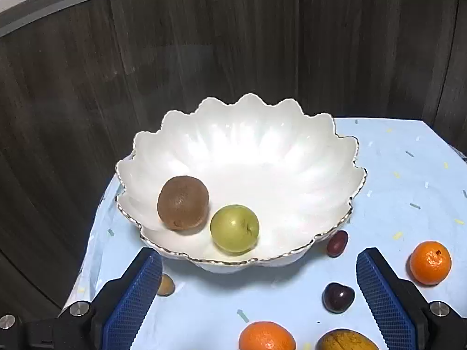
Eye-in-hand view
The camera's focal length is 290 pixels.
<question>I'm curious how wide the brown kiwi located at (183, 197) is. Tell me briefly.</question>
<answer>55 mm or so.</answer>
<question>Would a ruler show the green fruit located at (235, 226) as wider than 110 mm?</question>
<answer>No.</answer>
<question>What's the z-distance of the orange fruit located at (266, 343) from the camera? Tell me briefly.</question>
<answer>The camera is 186 mm from the orange fruit located at (266, 343).</answer>
